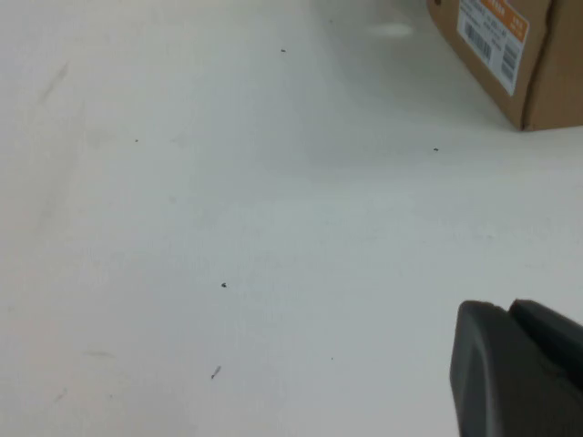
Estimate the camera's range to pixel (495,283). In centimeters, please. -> About 27.3cm from the camera.
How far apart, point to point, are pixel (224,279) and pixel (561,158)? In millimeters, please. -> I get 217mm.
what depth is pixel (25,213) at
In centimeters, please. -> I'd estimate 33.8cm.
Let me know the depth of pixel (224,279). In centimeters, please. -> It's 28.8cm away.
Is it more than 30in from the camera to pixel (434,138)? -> nope
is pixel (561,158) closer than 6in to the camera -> nope
